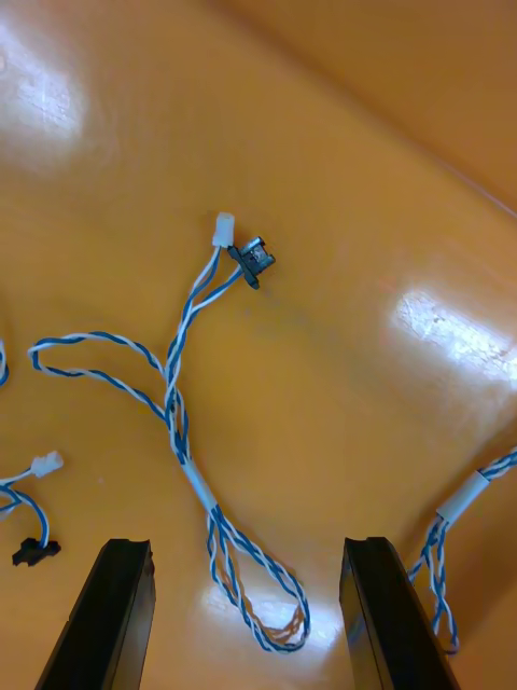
Is the surface at <263, 27> in front of the surface at <255, 593>, as seen from the camera? Reply YES or NO. Answer: YES
Could you check if the surface at <80, 212> is closer to the camera than 20 cm? Reply YES or NO. Answer: YES
Let me know the depth of the surface at <365, 494>. Answer in centimetres. Answer: 15.1 cm
Between the surface at <456, 51> and the surface at <61, 459>, which is at greater depth? Answer: the surface at <61, 459>
Guess how far the surface at <344, 159> is from the lens. Answer in centimetres. Answer: 12.3 cm
